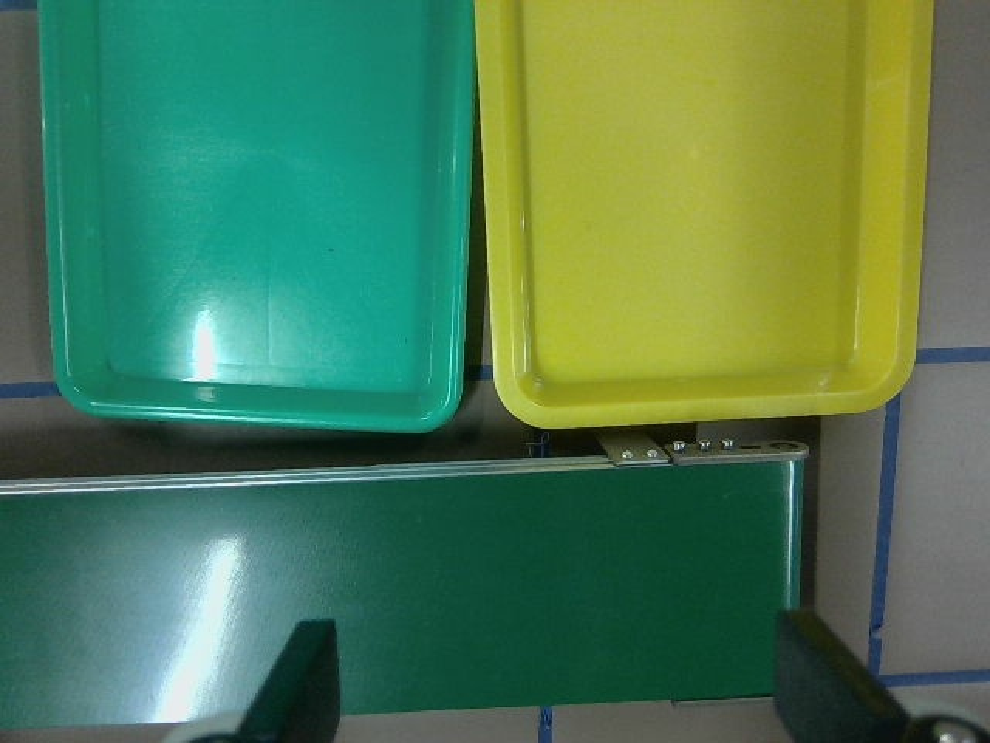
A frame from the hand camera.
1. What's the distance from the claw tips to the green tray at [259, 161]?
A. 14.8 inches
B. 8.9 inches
A. 14.8 inches
